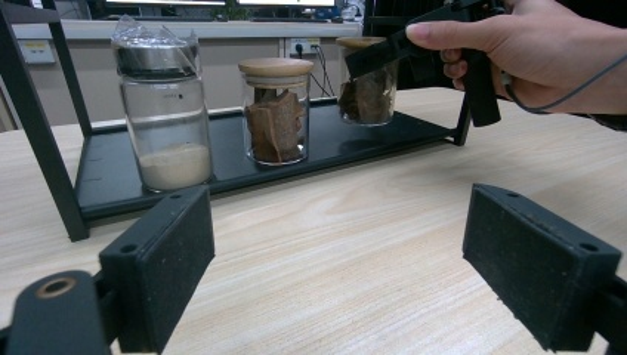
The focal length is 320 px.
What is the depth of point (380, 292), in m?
0.18
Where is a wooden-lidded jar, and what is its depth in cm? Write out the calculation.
Pixel: (275, 77)
Opposite edges: (244, 111), (308, 111)
Span in the image = 308 - 244 = 64 px
True span ≈ 5.8 cm
Distance = focal length · true span / span in the image = 320 · 5.8 / 64 = 29.0 cm
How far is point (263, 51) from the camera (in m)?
1.63
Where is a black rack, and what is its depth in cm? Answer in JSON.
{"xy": [107, 195], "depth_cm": 24.5}
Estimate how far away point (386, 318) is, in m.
0.16
